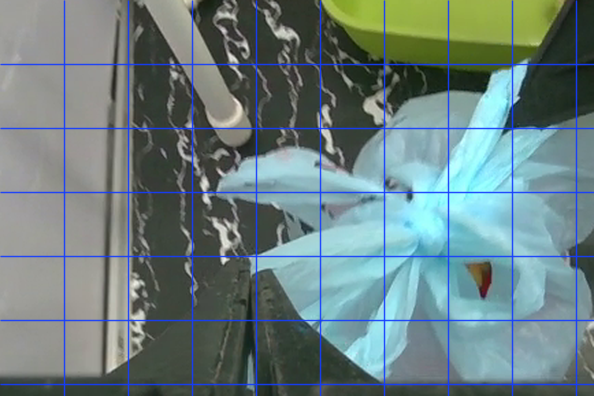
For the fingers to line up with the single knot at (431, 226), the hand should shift 67 millimetres to the right.
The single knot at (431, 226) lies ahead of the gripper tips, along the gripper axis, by 53 millimetres.
